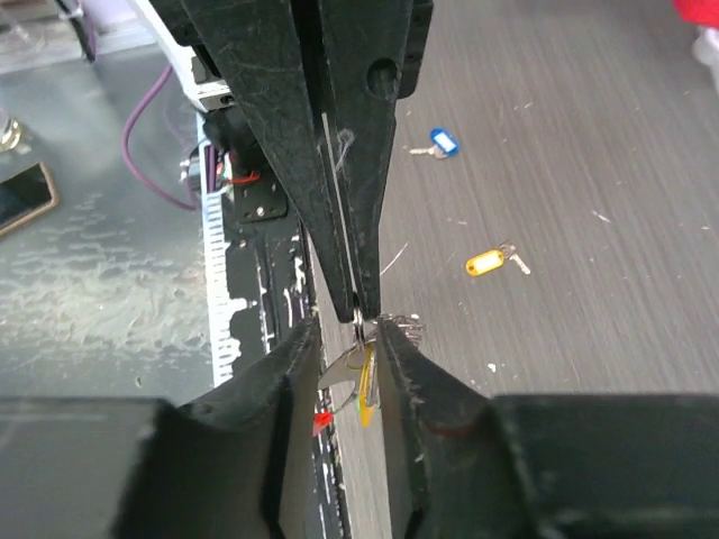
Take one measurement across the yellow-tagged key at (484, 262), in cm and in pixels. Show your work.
Physical size ~ 4.9 cm
Opposite edges: (468, 270), (504, 254)
Size in the image = sqrt((504 - 468)**2 + (270 - 254)**2) = 39 px
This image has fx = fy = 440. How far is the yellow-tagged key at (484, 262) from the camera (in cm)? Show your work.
Distance from the camera = focal length * physical size / size in the image = 440 * 4.9 / 39 = 55.3 cm
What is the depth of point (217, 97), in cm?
44.5
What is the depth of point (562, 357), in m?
0.507
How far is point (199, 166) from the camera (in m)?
0.625
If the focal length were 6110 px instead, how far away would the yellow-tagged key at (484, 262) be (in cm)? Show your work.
Distance from the camera = focal length * physical size / size in the image = 6110 * 4.9 / 39 = 767.7 cm
